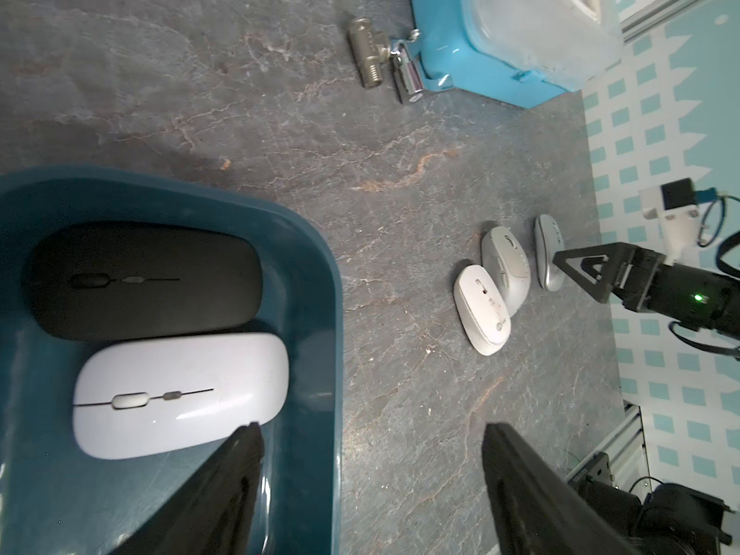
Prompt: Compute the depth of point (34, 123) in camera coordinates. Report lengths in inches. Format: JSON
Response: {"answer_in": 6.5}

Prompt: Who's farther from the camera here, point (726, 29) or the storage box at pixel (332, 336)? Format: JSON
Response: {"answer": "point (726, 29)"}

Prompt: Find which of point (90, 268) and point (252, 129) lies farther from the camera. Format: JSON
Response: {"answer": "point (252, 129)"}

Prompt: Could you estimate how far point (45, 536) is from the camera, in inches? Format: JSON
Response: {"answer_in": 6.1}

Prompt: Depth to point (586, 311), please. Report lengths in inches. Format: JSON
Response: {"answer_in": 21.8}

